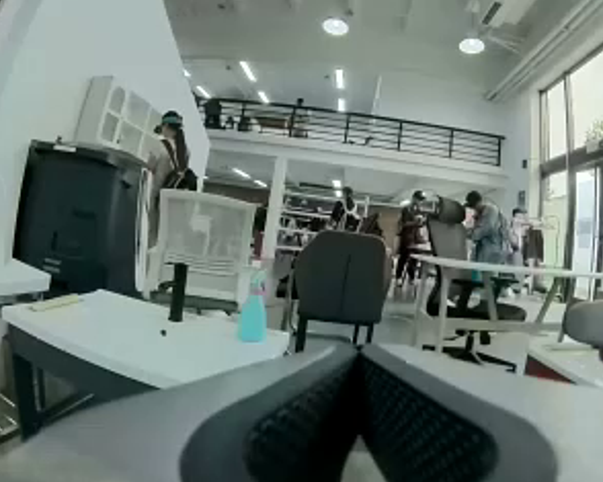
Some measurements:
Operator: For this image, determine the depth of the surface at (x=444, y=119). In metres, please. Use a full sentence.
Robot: In this image, the depth of the surface at (x=444, y=119) is roughly 5.81 m.
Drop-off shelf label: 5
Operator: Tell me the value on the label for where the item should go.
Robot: The drop-off shelf label is 5.
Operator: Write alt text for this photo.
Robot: A gripper's view of a bright, high-ceilinged room with white tables, office chairs, a teal spray bottle and people in the background below a railed balcony.
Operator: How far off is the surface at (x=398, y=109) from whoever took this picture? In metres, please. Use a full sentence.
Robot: The distance between the lens and the surface at (x=398, y=109) is 6.05 m.
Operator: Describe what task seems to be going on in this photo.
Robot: The gripper seems to be over or near a white table in a busy workspace, possibly to handle or tidy things there, but the exact task isn't clear.
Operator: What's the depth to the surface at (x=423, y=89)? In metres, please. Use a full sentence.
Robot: The estimated depth of the surface at (x=423, y=89) from the camera is 5.83 m.
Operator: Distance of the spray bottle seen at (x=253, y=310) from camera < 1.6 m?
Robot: Yep
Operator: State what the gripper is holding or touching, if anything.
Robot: Nothing visible
